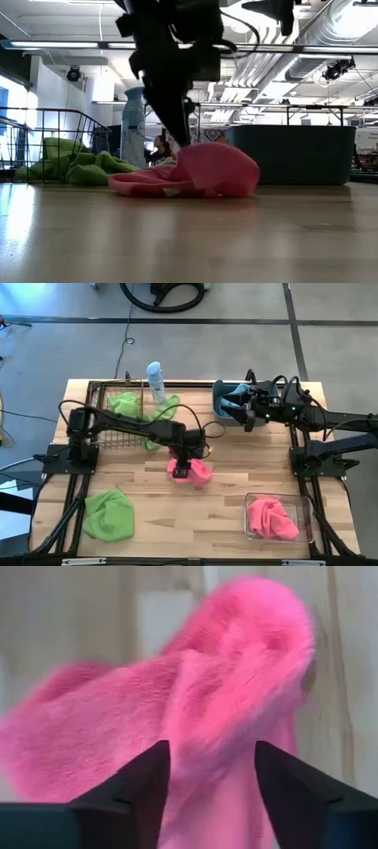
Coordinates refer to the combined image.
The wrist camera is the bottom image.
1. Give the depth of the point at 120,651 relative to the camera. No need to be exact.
about 0.16 metres
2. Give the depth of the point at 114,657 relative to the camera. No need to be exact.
about 0.16 metres
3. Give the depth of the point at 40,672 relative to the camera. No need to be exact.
about 0.15 metres
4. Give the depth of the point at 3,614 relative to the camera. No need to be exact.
about 0.15 metres
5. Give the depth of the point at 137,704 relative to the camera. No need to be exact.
about 0.15 metres
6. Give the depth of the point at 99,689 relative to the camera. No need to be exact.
about 0.15 metres
